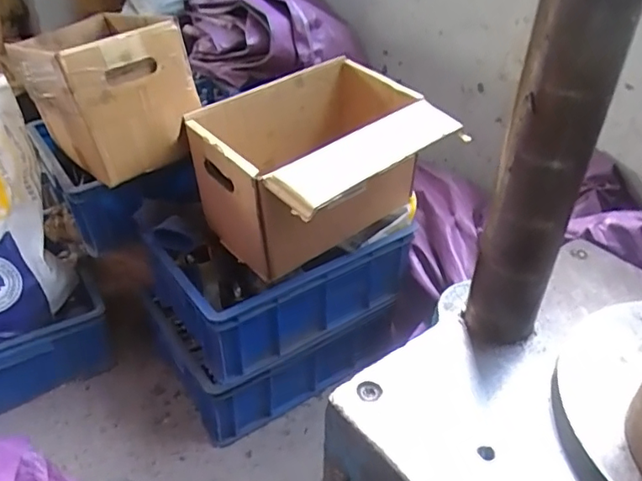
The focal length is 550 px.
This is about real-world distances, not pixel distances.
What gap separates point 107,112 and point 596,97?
656 mm

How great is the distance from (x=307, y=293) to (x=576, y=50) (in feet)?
1.812

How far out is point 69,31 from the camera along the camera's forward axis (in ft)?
3.168

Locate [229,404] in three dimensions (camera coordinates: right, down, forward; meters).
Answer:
(-0.141, 0.253, 0.852)

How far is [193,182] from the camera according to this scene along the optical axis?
89.9cm

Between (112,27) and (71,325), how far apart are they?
1.705 feet

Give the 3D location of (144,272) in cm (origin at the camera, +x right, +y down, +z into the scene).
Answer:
(-33.6, 6.1, 104.9)

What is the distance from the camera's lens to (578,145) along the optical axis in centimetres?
40.1

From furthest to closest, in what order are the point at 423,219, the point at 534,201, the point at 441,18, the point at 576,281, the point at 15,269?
the point at 441,18, the point at 423,219, the point at 15,269, the point at 576,281, the point at 534,201

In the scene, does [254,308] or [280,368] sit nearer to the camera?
[254,308]

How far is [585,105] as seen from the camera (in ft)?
1.260

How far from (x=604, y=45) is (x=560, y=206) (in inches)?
4.71

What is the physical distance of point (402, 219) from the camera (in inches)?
36.30

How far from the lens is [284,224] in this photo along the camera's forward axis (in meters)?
0.770

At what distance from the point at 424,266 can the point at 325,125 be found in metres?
0.312

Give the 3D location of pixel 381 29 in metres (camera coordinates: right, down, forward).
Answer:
(0.132, -0.466, 1.216)

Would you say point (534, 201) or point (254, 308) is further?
point (254, 308)

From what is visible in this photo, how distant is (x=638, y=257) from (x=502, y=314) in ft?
1.059

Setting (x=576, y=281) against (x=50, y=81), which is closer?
(x=576, y=281)

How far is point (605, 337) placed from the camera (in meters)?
0.487

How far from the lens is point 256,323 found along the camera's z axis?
0.806m

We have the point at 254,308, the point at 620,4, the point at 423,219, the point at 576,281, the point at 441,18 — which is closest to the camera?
the point at 620,4

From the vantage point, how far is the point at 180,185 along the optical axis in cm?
90.0
